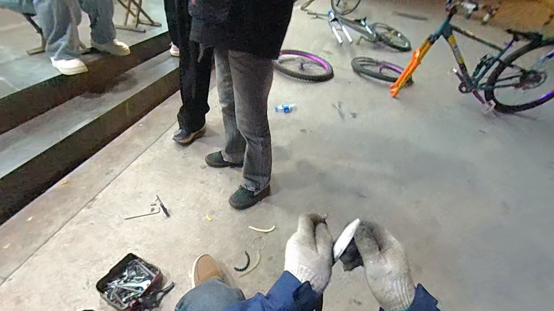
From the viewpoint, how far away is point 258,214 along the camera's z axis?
114.4 centimetres

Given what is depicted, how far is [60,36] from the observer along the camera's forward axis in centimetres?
119.9

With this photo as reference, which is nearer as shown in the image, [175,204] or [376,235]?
[376,235]

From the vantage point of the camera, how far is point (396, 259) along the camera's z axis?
1.214ft

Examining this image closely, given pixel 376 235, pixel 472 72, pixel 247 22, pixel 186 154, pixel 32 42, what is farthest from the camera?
pixel 472 72

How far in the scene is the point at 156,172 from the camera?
1254 millimetres

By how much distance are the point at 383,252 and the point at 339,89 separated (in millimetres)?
1868

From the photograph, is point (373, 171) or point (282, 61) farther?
point (282, 61)

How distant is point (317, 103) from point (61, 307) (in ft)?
6.234

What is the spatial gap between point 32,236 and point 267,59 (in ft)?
3.799

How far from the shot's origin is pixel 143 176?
121.9 cm

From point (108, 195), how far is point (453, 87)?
104.11 inches

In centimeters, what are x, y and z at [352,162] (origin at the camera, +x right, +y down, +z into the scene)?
(46.5, 4.3, 146.2)

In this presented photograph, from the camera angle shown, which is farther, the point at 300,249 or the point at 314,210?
the point at 314,210

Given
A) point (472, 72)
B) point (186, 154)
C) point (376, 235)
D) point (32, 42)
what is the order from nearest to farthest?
point (376, 235) → point (186, 154) → point (32, 42) → point (472, 72)

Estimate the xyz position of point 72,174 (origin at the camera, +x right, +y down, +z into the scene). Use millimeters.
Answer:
(-1007, 93, 1176)

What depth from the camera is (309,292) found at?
370 mm

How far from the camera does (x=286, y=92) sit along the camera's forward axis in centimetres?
211.8

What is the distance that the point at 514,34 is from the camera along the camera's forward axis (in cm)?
172.6

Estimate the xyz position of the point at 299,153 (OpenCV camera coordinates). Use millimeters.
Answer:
(140, -14, 1463)

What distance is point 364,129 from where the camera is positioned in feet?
5.160

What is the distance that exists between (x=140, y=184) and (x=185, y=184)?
209 millimetres

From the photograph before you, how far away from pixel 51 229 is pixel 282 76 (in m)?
1.821
